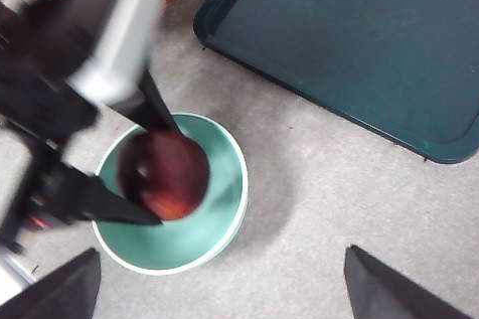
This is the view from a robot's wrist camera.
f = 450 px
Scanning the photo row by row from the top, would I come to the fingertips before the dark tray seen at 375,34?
no

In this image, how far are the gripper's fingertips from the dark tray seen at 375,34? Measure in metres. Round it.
around 0.31 m

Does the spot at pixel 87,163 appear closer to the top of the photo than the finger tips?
yes

